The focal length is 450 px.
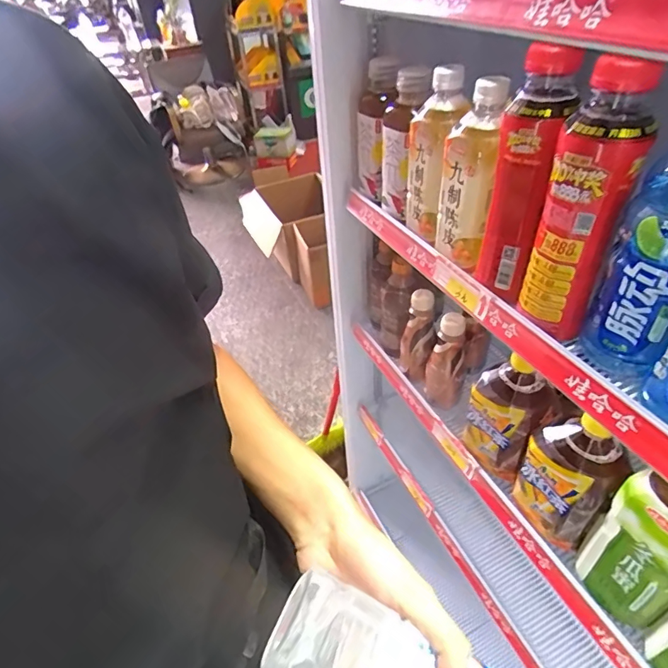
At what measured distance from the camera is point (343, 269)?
827 mm

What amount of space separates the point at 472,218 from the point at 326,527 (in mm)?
340

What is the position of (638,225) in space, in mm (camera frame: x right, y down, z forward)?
(221, -79, 328)

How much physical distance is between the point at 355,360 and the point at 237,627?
0.72m

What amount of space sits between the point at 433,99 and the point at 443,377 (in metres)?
0.37

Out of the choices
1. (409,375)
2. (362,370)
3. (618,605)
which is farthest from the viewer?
(362,370)

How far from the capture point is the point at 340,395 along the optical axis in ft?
3.51

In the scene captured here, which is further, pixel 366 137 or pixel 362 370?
pixel 362 370

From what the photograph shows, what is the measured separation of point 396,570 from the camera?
28.8 centimetres

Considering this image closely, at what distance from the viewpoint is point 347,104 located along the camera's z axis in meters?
0.62

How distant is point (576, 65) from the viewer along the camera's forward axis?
1.134 ft

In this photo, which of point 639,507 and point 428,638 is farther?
point 639,507

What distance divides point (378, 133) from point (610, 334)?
37.6cm

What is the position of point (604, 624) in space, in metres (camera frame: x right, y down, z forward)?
(0.283, 0.304, 0.472)

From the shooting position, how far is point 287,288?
269.3cm

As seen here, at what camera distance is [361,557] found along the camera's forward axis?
29.4 centimetres

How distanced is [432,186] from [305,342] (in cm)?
184.0

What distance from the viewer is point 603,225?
35.8 cm

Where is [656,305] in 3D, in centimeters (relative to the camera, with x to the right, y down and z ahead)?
(24.3, -2.2, 34.0)

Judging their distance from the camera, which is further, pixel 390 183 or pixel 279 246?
pixel 279 246

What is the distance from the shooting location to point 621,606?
18.53 inches

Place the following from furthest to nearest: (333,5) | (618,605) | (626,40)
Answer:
(333,5), (618,605), (626,40)

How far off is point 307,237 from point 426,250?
1.83m
